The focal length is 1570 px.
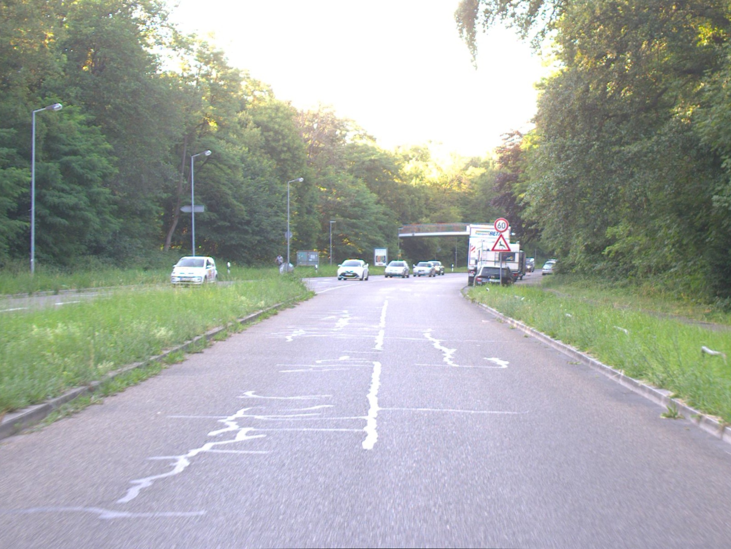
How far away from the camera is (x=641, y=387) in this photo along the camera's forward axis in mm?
18855

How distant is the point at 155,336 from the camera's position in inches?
862

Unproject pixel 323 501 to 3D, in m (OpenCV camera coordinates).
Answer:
(-0.26, 1.39, 9.65)

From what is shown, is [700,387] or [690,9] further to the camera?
[690,9]

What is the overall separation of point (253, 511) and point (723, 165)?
31.8 meters

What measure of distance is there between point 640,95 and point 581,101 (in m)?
1.83

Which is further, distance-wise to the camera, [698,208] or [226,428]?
[698,208]

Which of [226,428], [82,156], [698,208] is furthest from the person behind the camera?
[82,156]

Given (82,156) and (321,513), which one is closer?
(321,513)

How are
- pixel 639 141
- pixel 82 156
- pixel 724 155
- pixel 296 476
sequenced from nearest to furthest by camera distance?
pixel 296 476, pixel 724 155, pixel 639 141, pixel 82 156

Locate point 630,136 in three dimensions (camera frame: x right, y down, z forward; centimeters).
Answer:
(696, -359, 4106)

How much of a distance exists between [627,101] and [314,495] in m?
38.0

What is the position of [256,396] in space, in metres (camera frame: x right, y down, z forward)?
(-1.16, 1.29, 16.67)

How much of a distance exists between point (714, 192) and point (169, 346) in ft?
84.2

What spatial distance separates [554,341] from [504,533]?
20497 millimetres

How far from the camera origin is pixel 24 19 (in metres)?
72.3

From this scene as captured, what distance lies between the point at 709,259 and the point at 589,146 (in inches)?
330

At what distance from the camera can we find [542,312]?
1311 inches

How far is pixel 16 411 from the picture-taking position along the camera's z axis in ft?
45.2

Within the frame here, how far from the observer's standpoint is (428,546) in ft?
26.9

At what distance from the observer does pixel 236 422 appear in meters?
14.1

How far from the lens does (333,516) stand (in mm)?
9056

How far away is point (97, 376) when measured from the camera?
1708 centimetres
